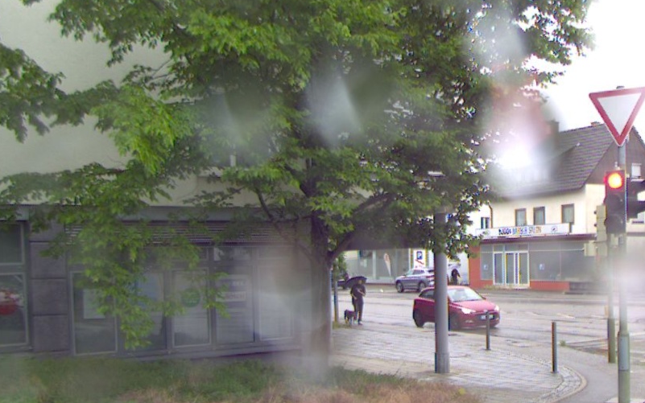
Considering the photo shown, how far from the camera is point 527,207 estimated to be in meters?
54.0

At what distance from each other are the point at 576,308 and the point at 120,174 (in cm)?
2658

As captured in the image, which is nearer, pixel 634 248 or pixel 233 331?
pixel 233 331

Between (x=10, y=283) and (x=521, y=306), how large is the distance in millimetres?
25440

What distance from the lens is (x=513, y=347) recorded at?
18323mm

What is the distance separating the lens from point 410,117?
9189 millimetres

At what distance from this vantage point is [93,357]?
1087cm

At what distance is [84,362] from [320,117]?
456cm

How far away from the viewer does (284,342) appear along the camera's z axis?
13.2m

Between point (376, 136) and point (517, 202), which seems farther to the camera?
point (517, 202)

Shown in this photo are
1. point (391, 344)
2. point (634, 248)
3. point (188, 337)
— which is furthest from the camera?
point (634, 248)

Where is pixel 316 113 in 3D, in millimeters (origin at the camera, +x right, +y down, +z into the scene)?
(-47, -865, 8369)

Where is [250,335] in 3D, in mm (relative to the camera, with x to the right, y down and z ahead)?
(-1164, 2129, 13053)

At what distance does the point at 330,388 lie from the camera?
846 centimetres

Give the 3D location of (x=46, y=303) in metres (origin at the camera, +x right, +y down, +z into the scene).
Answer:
(-3.89, 1.42, 11.65)

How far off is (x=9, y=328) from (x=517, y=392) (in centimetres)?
727

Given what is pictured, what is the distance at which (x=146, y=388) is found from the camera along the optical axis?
8.15m

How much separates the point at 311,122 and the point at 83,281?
271 cm

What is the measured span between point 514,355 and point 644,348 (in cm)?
416

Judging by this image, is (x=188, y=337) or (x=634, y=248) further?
(x=634, y=248)

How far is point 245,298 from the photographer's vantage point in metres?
13.3

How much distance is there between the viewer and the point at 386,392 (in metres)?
9.02

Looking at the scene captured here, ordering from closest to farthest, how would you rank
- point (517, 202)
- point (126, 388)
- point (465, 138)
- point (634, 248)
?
point (126, 388) < point (465, 138) < point (634, 248) < point (517, 202)
